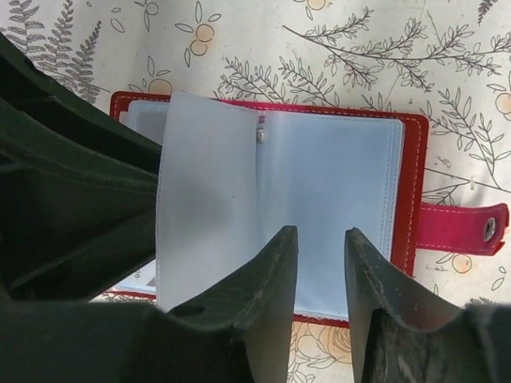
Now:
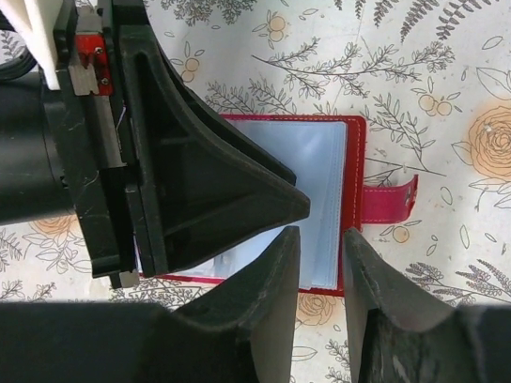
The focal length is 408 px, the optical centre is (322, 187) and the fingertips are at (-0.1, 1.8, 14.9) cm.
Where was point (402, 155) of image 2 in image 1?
[470, 167]
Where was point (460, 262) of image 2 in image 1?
out of view
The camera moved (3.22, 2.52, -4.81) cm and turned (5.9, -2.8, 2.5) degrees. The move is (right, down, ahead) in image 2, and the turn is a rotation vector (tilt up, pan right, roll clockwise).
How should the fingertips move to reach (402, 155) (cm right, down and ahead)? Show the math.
Match in image 1: (470, 167)
Lens distortion: small
With the camera's turn undone = (470, 167) rotated by (-5.9, 2.8, -2.5) degrees = (493, 202)
Disparity in x = 493 − 402 = 91 px
Pixels from centre = 493 − 322 = 171 px
Depth = (focal length × move right − pixels from centre × move ahead) / disparity = (408 × 3.22 − 171 × (-4.81)) / 91 = (1313.76 − (-822.51)) / 91 = 2136.27 / 91 = 23.5 cm
Right of the camera = (x − centre x) × depth / focal length = (402 − 322) × 23.5 / 408 = 4.6 cm
Down from the camera = (y − centre y) × depth / focal length = (155 − 187) × 23.5 / 408 = -1.8 cm
From the fingertips = (right, down, depth) − fingertips = (4.6, -1.8, 23.5) − (-0.1, 1.8, 14.9) = (4.7, -3.6, 8.6) cm
If I closed now, would that point be between the fingertips? no
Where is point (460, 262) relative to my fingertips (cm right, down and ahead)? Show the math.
Match in image 1: out of view, so can't triangulate
Depth ≈ 22.4 cm
Right of the camera = (x − centre x) × depth / focal length = (460 − 322) × 22.4 / 408 = 7.6 cm
Down from the camera = (y − centre y) × depth / focal length = (262 − 187) × 22.4 / 408 = 4.1 cm
From the fingertips = (right, down, depth) − fingertips = (7.6, 4.1, 22.4) − (-0.1, 1.8, 14.9) = (7.7, 2.3, 7.5) cm
If I closed now, would that point be between the fingertips? no
